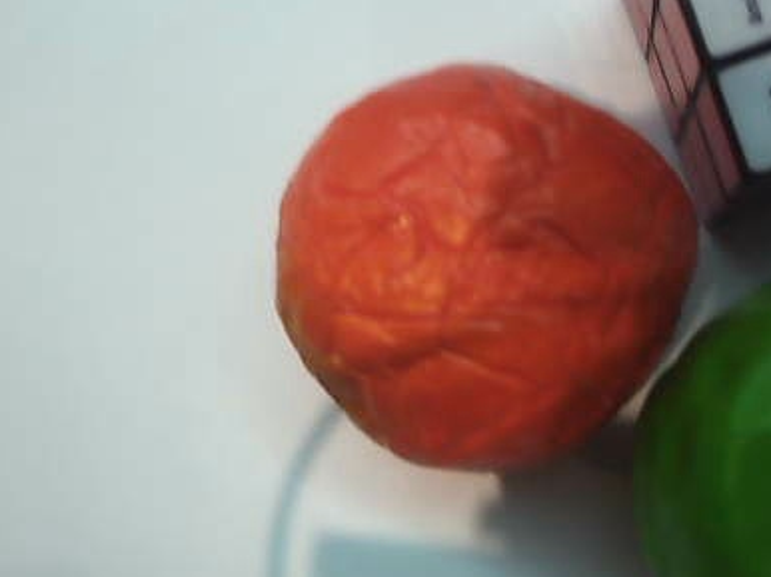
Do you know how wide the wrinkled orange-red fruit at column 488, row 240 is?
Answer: About 6.7 centimeters.
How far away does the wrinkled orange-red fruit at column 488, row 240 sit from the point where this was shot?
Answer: About 13.2 centimeters.
